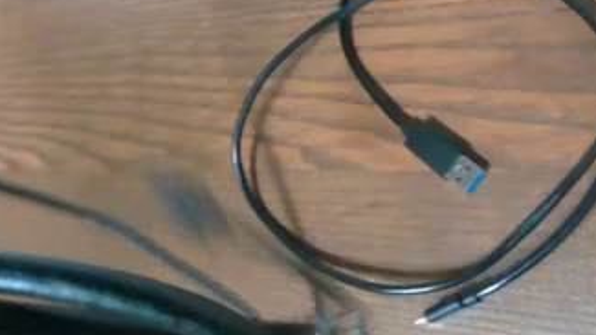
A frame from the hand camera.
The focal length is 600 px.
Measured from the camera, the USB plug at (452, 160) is 258 mm away.
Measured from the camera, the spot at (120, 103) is 419 mm away.
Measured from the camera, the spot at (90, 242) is 408 mm away.
